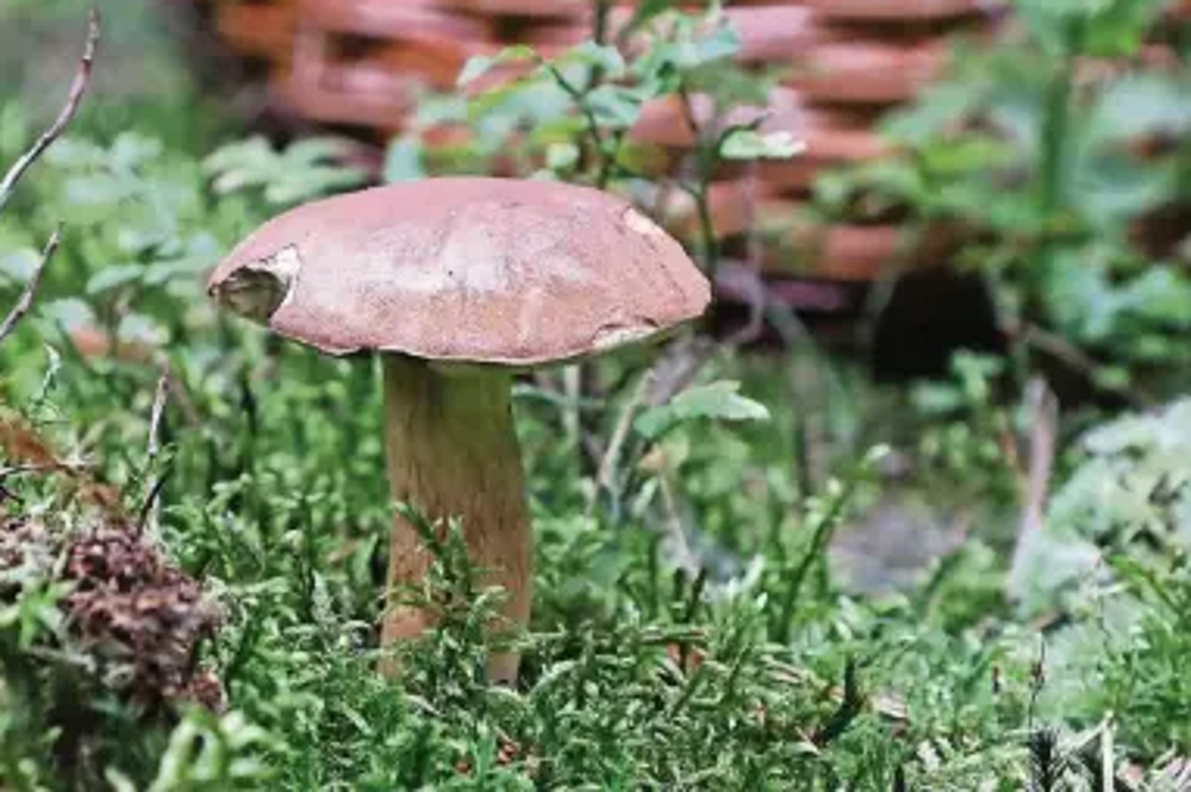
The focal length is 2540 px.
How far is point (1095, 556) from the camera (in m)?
0.664
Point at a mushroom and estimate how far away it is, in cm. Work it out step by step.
Position in the image: (459, 335)
Edges: (391, 671), (472, 179)
Size in the image = √((472 - 391)² + (671 - 179)²) = 499 px
Physical size ≈ 9.7 cm
Depth = focal length × physical size / size in the image = 2540 × 9.7 / 499 = 49.4 cm
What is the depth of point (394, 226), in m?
0.494
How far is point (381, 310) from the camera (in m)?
0.480
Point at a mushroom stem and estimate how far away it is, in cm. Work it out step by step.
Position in the image: (456, 484)
Edges: (441, 372), (494, 681)
Size in the image = √((494 - 441)² + (681 - 372)²) = 314 px
Physical size ≈ 6.6 cm
Depth = focal length × physical size / size in the image = 2540 × 6.6 / 314 = 53.4 cm
